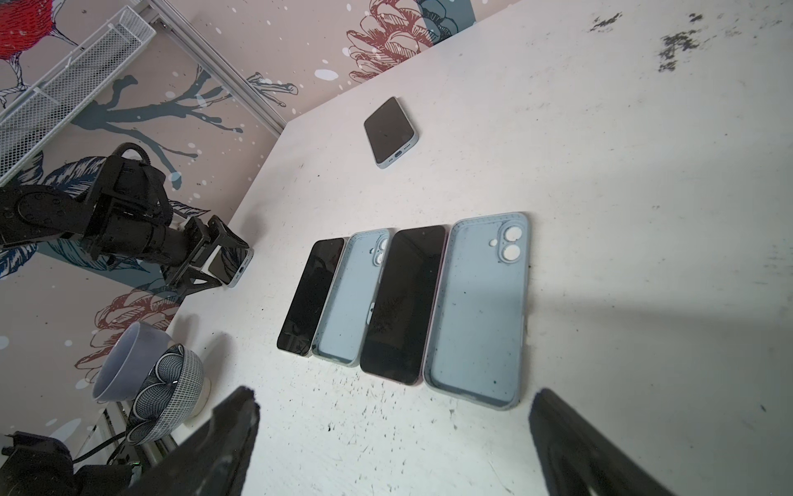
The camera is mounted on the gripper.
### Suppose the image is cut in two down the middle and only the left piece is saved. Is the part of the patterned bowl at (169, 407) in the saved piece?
yes

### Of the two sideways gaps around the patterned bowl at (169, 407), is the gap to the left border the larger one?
no

